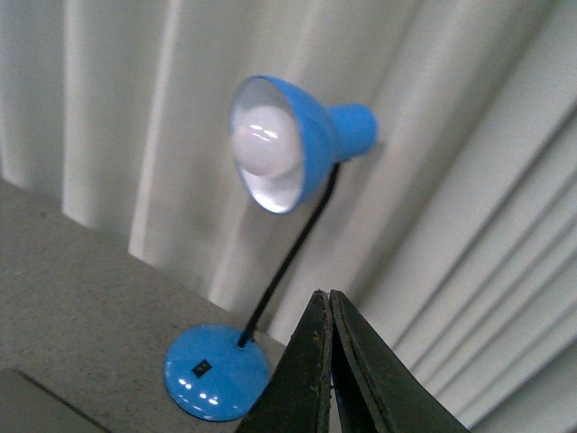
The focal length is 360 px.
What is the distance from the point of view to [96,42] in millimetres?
480

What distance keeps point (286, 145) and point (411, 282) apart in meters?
0.254

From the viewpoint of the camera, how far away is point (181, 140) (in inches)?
19.33

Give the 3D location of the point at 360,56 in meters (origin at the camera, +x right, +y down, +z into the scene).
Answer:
(0.077, -0.178, 0.386)

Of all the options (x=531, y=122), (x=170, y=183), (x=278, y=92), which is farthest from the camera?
(x=170, y=183)

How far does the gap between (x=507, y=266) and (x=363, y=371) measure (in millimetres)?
384

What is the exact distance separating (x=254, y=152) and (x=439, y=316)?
312 millimetres

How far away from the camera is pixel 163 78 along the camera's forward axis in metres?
0.438

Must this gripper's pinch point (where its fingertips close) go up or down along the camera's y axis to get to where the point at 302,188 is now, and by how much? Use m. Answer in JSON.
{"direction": "up", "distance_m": 0.047}

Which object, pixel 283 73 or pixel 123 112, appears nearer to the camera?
pixel 283 73

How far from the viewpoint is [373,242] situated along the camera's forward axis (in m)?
0.450

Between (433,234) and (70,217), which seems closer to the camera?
(433,234)

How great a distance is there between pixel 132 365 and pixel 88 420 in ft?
0.256

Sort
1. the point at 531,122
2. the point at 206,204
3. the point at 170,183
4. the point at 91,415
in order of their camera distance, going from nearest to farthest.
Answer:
the point at 531,122 → the point at 91,415 → the point at 170,183 → the point at 206,204

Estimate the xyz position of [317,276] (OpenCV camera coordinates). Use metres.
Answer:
(0.039, 0.076, 0.490)

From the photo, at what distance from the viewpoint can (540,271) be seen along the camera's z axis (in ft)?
1.228

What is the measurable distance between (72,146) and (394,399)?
0.627 meters

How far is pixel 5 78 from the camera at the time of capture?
1.816 ft

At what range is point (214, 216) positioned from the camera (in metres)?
0.597

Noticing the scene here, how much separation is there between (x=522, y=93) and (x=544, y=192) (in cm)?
9.6

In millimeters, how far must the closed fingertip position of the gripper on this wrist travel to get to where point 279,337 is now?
498

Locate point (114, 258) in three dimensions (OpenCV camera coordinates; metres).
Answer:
(-0.289, 0.062, 0.592)

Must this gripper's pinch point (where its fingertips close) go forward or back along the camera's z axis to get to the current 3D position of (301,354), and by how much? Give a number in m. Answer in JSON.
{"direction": "back", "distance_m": 0.028}

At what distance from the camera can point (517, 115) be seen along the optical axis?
33.4cm

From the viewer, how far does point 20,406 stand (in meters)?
0.364

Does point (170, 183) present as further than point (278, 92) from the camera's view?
Yes

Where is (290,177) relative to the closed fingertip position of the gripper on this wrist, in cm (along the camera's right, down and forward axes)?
(-0.7, -5.9, 19.7)
